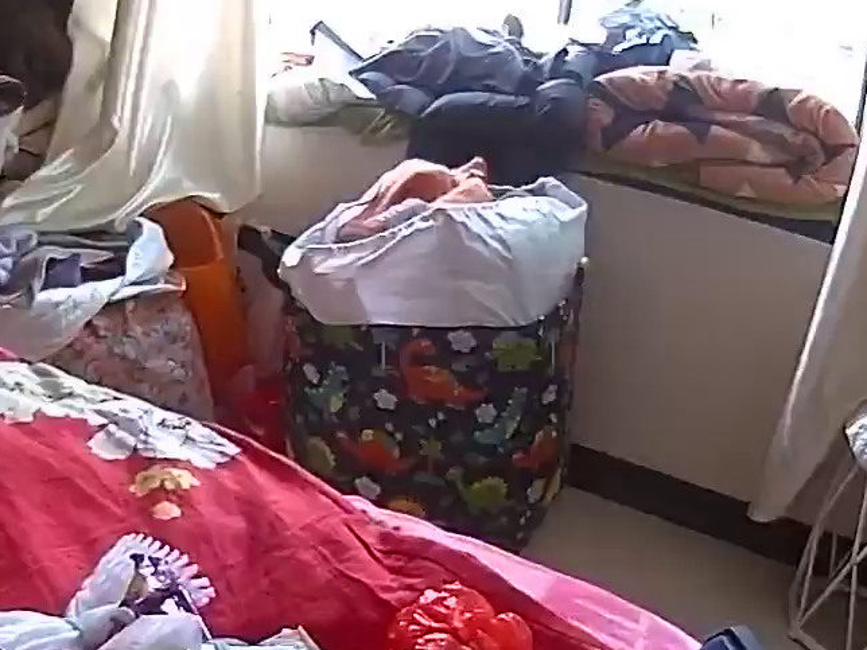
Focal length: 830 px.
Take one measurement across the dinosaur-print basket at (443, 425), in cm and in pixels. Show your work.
Actual size ≈ 51.1 cm
Opposite edges: (287, 410), (571, 410)
Apparent size = 571 − 287 = 284 px
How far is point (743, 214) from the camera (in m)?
1.392
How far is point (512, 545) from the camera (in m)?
1.459
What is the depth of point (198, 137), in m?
1.799
